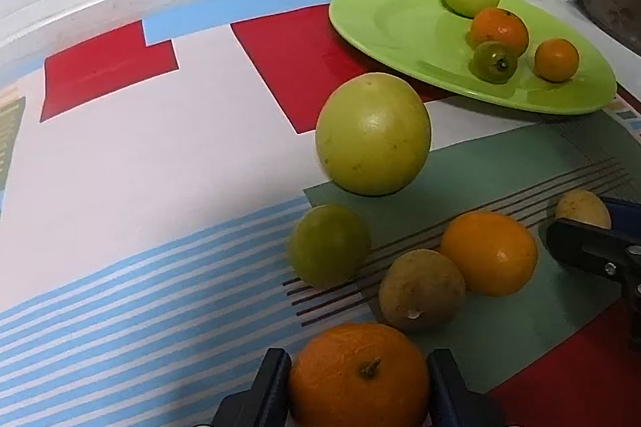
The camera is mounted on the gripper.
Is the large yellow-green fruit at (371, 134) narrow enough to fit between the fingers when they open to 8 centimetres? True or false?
true
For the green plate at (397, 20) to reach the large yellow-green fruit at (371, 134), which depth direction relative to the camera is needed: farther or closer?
closer
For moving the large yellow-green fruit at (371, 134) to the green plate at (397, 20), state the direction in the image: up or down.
up
